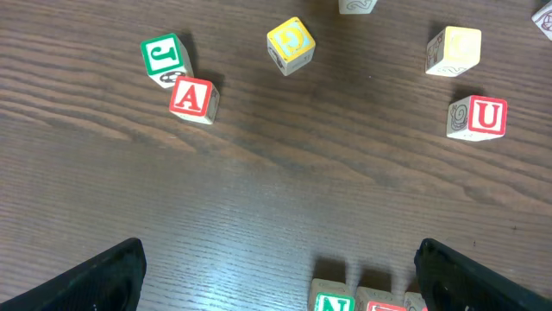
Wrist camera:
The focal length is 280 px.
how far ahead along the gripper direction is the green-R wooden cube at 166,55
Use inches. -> 6.6 inches
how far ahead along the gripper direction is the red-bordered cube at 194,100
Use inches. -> 5.8 inches
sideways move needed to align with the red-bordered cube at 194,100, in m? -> 0.066 metres to the left
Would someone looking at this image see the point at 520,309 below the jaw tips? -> yes
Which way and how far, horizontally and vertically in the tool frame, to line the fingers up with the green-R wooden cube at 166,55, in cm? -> 9.1 centimetres to the left / 4.6 centimetres up
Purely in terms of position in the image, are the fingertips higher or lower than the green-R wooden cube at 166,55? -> lower
